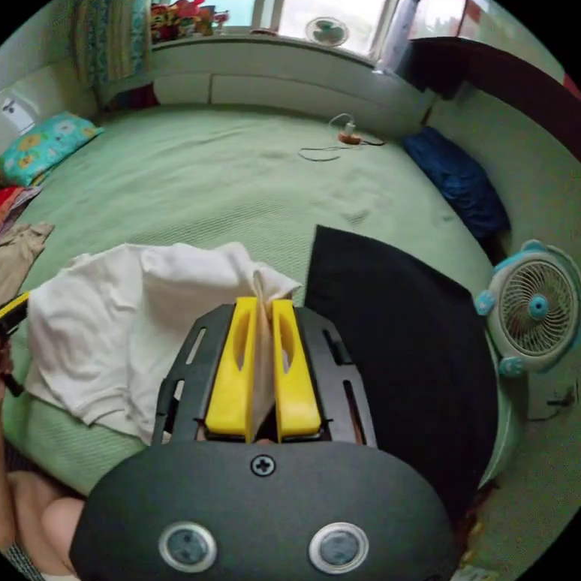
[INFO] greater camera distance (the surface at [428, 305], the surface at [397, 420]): the surface at [428, 305]
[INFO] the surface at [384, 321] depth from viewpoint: 0.204 m
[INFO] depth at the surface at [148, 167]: 0.481 m
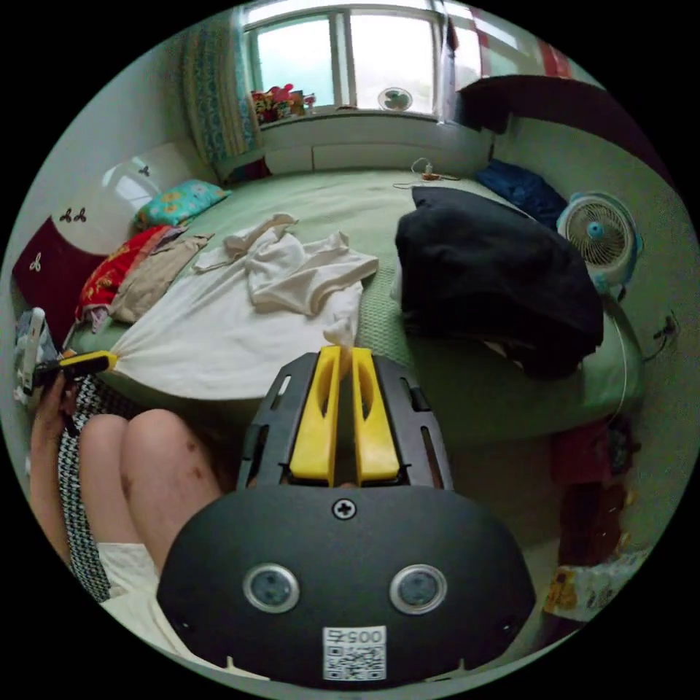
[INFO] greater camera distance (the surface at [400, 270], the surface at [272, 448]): the surface at [400, 270]
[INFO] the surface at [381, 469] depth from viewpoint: 0.060 m
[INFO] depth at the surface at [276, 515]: 0.042 m
